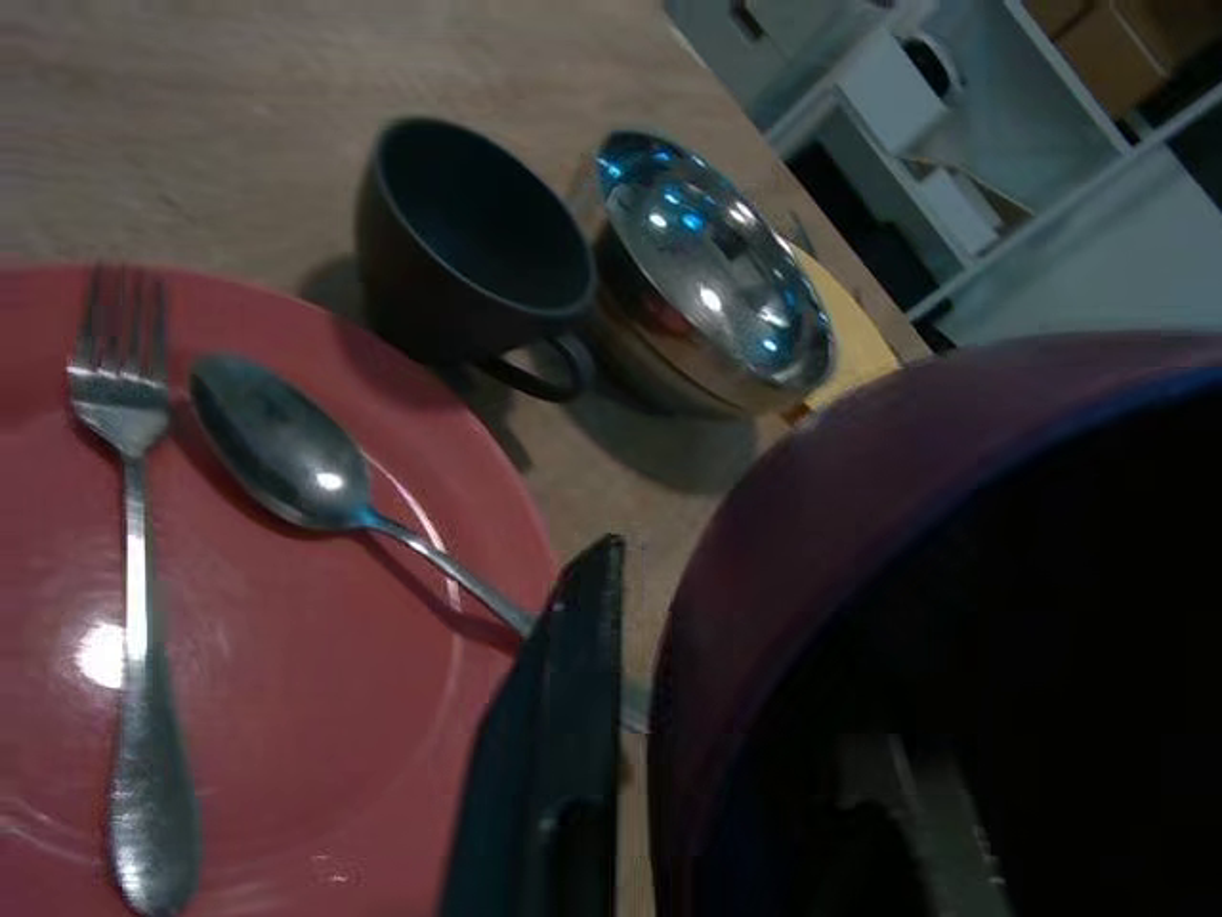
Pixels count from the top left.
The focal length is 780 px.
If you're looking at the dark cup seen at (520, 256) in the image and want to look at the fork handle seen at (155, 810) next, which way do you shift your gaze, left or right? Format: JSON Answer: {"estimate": "left"}
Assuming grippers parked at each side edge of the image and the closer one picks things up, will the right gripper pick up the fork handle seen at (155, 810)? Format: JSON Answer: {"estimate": "no"}
